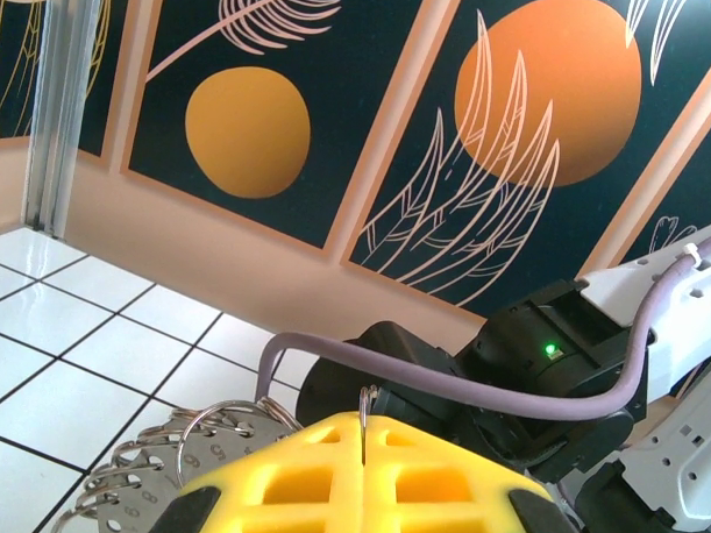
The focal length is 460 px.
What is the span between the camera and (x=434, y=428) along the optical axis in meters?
0.221

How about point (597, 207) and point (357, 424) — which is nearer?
point (357, 424)

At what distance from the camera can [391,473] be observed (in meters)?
0.069

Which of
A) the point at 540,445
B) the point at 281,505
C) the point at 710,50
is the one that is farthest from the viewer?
the point at 710,50

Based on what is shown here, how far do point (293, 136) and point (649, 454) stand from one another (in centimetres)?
53.3

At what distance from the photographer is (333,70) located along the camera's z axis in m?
0.596

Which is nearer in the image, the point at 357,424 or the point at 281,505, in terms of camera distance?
the point at 281,505

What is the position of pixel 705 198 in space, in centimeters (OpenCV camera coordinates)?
(46.2, -9.0, 60.4)

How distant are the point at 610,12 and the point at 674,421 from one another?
46.0 centimetres

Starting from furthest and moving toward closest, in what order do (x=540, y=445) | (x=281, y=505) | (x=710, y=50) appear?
(x=710, y=50), (x=540, y=445), (x=281, y=505)

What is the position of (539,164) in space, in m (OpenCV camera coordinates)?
(0.244, -0.135, 0.611)

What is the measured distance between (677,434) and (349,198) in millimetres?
457

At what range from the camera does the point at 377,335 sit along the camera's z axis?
0.735ft

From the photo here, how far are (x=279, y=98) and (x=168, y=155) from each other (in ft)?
0.607

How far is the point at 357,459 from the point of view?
0.236ft

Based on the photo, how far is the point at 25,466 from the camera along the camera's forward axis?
349mm

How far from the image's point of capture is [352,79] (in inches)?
23.55

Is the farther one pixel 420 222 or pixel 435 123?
pixel 420 222

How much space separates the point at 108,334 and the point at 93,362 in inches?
1.98

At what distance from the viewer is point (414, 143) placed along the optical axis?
2.030 ft

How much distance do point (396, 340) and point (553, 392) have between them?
0.081 m

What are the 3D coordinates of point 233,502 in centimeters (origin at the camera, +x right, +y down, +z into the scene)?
(-1.6, 3.1, 6.1)

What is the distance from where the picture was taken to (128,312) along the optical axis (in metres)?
0.558
